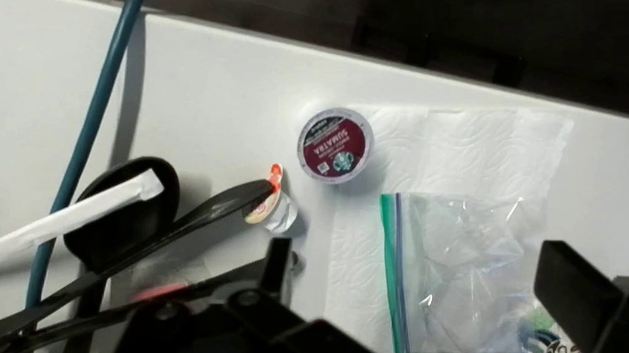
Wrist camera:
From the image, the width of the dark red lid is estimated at five centimetres.
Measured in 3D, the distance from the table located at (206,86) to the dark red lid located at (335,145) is nine centimetres.
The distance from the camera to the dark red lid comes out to twenty-nine centimetres.
